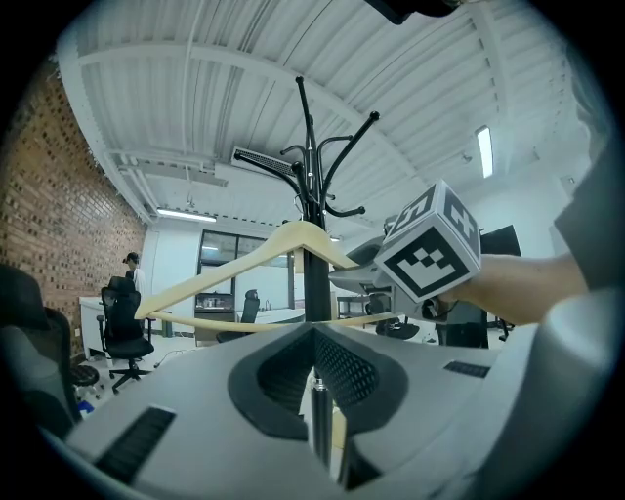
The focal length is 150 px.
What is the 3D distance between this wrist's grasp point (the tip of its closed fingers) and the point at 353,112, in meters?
2.31

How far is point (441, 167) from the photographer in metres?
2.44

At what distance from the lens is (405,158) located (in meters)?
2.37

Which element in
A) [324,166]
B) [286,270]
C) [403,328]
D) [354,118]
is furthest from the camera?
[286,270]

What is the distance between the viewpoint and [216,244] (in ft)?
15.41

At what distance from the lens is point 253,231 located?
5300 mm

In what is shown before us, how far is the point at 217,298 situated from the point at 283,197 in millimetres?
3894

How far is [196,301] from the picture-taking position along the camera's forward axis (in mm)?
3726

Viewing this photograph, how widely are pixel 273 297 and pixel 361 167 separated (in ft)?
16.51

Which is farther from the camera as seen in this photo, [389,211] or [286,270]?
[286,270]

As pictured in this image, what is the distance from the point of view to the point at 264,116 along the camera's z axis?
162.8 cm

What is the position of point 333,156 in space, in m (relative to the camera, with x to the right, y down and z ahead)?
(0.360, -1.609, 2.446)

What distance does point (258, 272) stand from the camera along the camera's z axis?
17.364 ft

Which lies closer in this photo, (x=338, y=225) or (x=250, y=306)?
(x=250, y=306)

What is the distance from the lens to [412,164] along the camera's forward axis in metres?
2.51

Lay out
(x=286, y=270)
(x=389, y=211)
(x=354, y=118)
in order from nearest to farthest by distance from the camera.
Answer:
1. (x=354, y=118)
2. (x=389, y=211)
3. (x=286, y=270)

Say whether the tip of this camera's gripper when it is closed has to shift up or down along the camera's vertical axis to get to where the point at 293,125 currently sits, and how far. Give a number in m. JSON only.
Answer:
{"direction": "up", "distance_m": 1.816}

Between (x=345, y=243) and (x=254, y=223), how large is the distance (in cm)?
389.9

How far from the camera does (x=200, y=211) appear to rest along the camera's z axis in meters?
3.92

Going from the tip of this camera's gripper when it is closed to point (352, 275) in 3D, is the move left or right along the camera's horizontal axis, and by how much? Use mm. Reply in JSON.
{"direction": "right", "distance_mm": 46}

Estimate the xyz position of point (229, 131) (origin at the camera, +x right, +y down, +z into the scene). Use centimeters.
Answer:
(-127.4, -174.1, 175.1)

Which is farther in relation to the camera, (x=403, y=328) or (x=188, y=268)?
(x=188, y=268)

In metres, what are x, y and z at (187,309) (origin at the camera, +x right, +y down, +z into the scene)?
(-3.791, 1.916, 3.441)

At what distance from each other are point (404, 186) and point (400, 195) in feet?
1.49

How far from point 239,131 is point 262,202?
2172mm

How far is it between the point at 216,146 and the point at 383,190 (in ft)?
12.23

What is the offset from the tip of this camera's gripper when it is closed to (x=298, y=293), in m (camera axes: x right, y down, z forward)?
(-0.629, 1.910, 5.741)
